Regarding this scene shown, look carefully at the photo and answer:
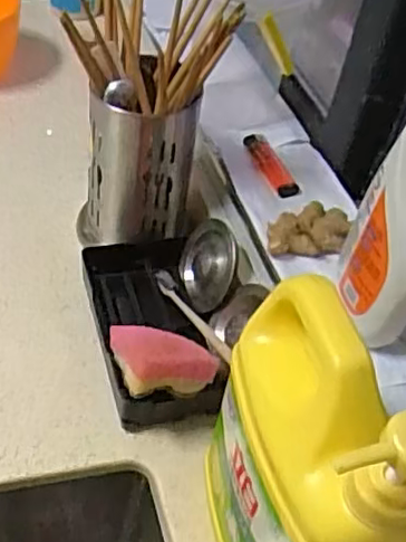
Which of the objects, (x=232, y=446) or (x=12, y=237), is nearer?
(x=232, y=446)

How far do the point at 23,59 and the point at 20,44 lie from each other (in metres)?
0.025

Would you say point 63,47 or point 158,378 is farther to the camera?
point 63,47

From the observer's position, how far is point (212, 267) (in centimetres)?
63.8

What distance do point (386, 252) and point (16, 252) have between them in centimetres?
37.1

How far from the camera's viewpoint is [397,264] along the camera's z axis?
1.603ft

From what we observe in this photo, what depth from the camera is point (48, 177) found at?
790 millimetres

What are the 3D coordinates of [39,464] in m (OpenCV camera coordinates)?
(-0.129, 0.153, 0.523)

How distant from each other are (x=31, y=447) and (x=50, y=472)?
26 millimetres

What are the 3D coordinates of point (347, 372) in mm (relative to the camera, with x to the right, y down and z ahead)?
(69, 50, 342)

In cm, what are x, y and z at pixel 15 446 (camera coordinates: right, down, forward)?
(-15.0, 14.0, 52.8)

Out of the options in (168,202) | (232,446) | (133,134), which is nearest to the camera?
(232,446)

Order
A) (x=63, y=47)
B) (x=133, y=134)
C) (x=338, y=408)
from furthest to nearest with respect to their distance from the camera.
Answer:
(x=63, y=47) > (x=133, y=134) > (x=338, y=408)

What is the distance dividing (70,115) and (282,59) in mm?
288

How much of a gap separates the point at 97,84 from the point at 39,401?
274mm

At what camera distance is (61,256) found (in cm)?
68.9

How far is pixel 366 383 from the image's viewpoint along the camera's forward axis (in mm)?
336

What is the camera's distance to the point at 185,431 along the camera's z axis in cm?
56.3

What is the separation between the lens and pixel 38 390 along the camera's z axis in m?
0.570

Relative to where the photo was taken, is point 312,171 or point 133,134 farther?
point 312,171

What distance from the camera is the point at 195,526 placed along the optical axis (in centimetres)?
50.4

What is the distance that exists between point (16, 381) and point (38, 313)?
0.083 meters

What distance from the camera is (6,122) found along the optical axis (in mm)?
869
